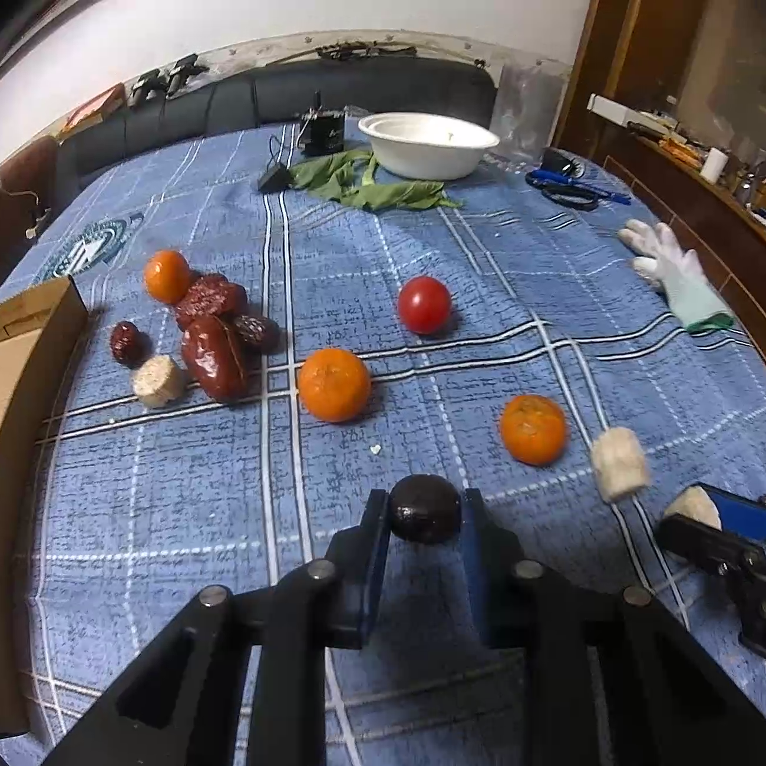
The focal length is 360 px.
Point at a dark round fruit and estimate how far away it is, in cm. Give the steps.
Pixel: (423, 501)
Edges: (424, 474), (424, 543)
Size in pixels = 543 − 474 = 69 px
Physical size ≈ 2.3 cm
Distance from the camera = focal length × physical size / size in pixels = 360 × 2.3 / 69 = 12.0 cm
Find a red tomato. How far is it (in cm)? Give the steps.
Pixel: (423, 299)
Edges: (398, 300), (449, 310)
Size in pixels = √((449 − 398)² + (310 − 300)²) = 52 px
Physical size ≈ 2.7 cm
Distance from the camera = focal length × physical size / size in pixels = 360 × 2.7 / 52 = 18.7 cm
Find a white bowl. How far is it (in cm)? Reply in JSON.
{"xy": [423, 147], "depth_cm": 26.3}
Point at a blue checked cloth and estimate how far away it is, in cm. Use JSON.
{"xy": [148, 506], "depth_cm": 12.2}
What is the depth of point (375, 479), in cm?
14.6
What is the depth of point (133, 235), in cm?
23.2
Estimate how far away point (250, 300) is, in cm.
19.3
